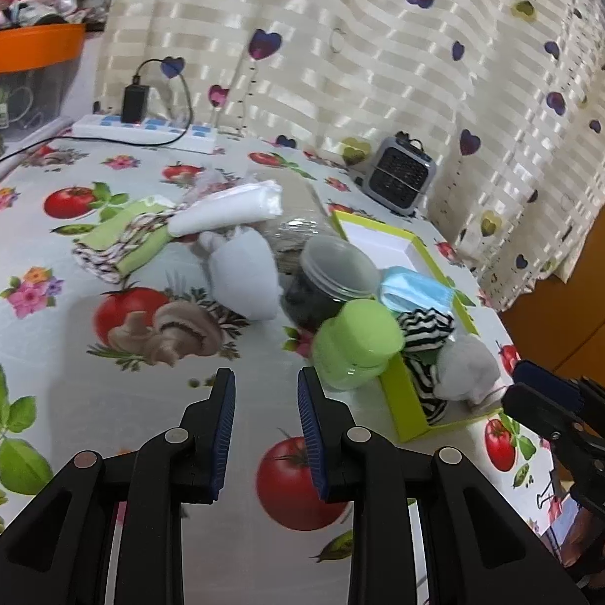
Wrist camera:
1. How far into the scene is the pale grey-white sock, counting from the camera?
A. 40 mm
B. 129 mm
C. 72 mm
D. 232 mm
D
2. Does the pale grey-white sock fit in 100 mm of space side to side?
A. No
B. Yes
B
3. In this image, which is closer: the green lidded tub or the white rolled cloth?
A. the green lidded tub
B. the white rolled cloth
A
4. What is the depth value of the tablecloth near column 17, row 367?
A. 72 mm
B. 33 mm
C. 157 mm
C
